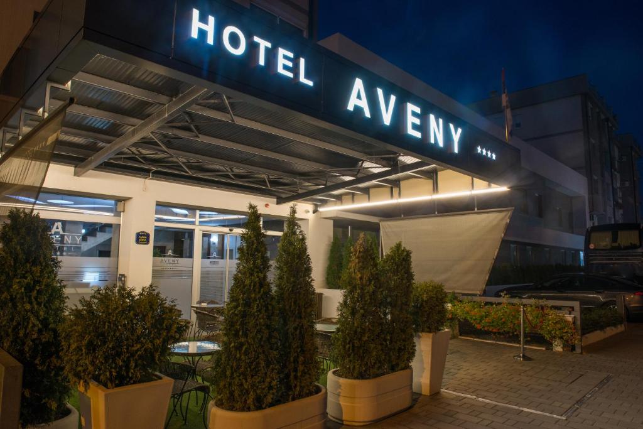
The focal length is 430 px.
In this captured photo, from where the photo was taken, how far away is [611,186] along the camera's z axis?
36000mm

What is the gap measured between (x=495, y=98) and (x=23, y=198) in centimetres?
3589

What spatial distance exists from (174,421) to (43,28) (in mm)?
4555

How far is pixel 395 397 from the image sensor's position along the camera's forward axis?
506 cm

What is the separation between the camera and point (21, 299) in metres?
3.59

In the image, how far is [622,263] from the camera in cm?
1670

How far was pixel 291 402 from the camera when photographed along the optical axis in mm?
3900

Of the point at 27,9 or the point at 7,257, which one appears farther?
the point at 27,9

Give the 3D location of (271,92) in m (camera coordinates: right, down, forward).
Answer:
(-0.59, -1.44, 5.09)

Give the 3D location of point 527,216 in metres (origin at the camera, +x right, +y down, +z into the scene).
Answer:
(8.16, 0.07, 17.23)

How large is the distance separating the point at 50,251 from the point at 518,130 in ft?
111

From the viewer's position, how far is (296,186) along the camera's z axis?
11211 millimetres

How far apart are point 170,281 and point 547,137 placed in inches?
1162

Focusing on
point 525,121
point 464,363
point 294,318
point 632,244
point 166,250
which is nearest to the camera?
point 294,318

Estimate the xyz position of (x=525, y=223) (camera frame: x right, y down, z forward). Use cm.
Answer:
(789, 36, 1683)

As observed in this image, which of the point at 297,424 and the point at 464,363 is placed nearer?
the point at 297,424

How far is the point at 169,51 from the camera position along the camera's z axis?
167 inches

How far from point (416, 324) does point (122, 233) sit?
22.6 feet

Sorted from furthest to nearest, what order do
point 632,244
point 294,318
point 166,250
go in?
point 632,244
point 166,250
point 294,318

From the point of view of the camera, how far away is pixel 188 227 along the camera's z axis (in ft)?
36.3

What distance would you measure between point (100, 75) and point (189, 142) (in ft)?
8.73

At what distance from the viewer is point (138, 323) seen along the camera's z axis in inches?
134

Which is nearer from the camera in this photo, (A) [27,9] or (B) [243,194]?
(A) [27,9]
